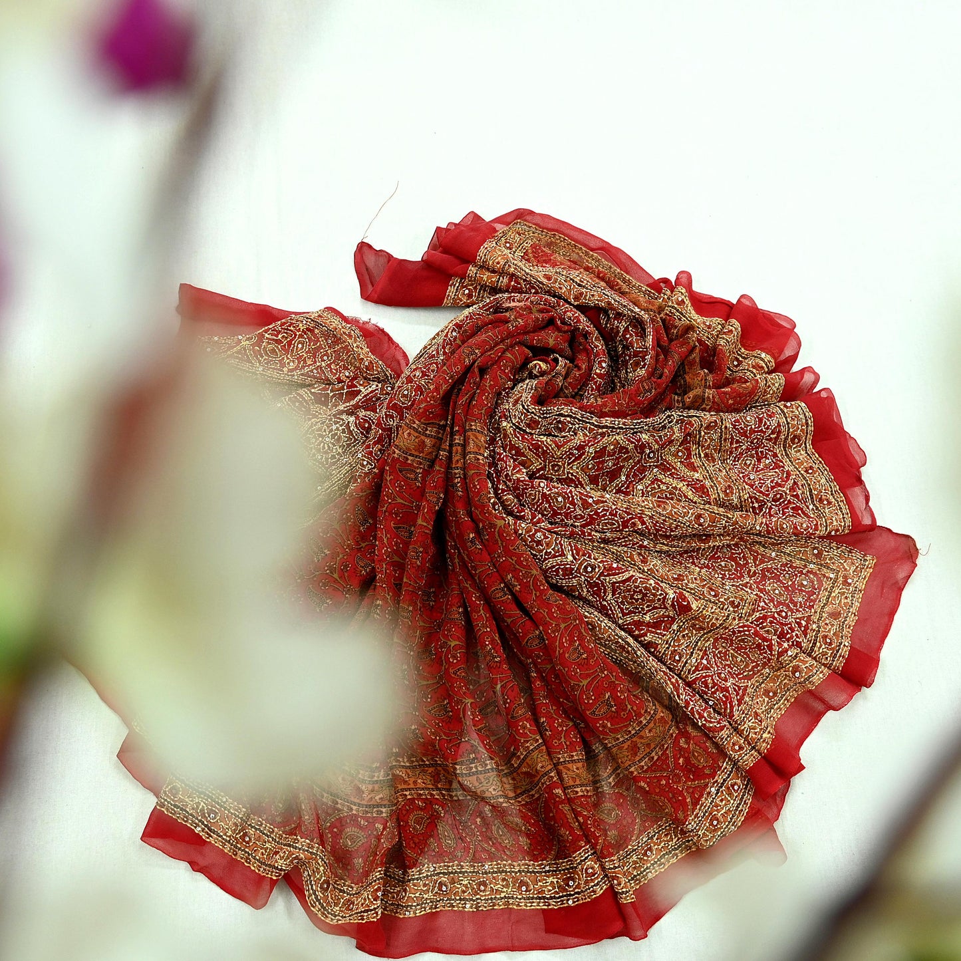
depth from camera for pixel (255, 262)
197 cm
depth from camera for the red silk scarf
164 cm
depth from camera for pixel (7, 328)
186 cm
